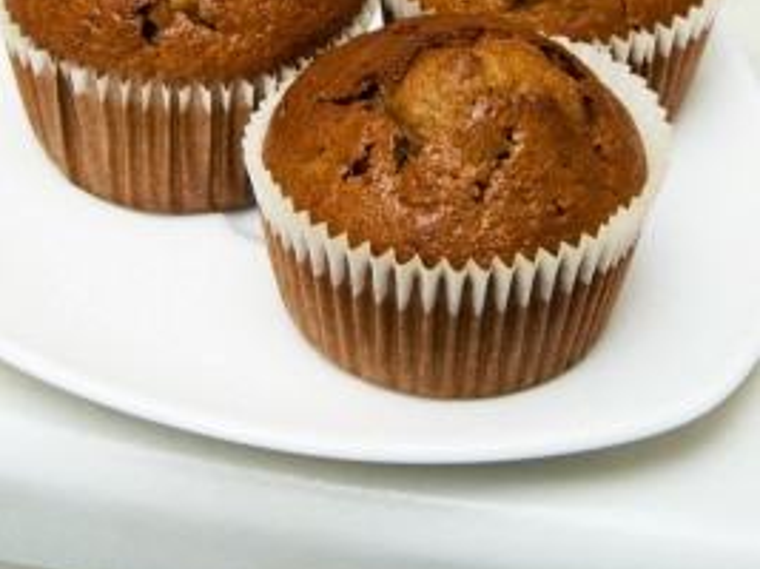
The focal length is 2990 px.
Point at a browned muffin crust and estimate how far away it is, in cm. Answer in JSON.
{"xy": [454, 143], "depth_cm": 50.5}
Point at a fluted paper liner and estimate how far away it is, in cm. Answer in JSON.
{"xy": [456, 300], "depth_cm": 50.4}
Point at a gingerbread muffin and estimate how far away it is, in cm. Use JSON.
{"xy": [456, 203], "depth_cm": 50.2}
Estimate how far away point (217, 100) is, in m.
0.552
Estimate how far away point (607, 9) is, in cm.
56.6
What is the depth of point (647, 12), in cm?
57.0
